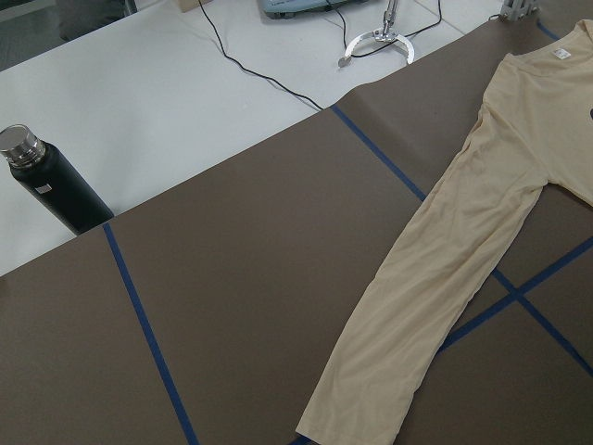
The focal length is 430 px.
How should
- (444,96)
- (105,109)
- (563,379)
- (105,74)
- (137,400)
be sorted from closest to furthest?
1. (563,379)
2. (137,400)
3. (444,96)
4. (105,109)
5. (105,74)

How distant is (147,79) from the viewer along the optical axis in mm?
975

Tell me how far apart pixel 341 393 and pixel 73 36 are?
47.81 inches

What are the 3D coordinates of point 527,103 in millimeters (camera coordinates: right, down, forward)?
(356, -188, 664)

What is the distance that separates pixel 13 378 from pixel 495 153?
2.317 ft

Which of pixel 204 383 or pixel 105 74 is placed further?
pixel 105 74

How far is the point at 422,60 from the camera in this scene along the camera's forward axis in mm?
744

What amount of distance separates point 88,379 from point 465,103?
0.661 metres

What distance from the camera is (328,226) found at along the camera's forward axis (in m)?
0.592

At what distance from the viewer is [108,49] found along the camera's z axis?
1.052m

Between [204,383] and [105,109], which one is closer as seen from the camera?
[204,383]

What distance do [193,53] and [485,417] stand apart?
929 mm

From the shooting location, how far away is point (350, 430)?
1.491 ft

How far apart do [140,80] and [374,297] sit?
2.489 feet

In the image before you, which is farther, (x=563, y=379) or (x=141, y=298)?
(x=141, y=298)

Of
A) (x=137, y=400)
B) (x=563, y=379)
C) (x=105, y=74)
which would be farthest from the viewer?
(x=105, y=74)

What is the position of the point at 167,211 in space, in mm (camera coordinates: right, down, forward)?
(-191, -19, 636)

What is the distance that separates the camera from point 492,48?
0.740 metres

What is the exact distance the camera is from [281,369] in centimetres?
49.9

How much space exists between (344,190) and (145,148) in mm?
451

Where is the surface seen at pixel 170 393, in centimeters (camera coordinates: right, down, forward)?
(-14.7, 19.5, 49.8)

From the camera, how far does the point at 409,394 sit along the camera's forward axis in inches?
18.29

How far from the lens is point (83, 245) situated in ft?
2.037
